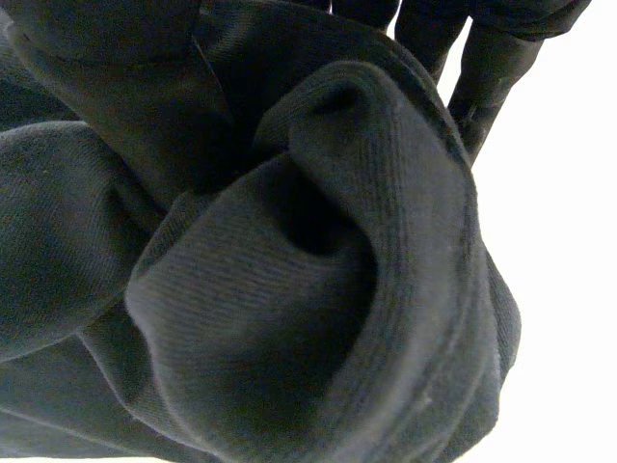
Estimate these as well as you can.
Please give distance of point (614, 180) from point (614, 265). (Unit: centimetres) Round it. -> 13
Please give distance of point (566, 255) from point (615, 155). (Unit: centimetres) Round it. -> 17
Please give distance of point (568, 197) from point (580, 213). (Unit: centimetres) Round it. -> 3
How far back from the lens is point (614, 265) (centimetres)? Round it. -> 51
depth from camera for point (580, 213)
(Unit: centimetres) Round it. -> 53
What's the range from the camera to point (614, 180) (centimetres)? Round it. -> 54
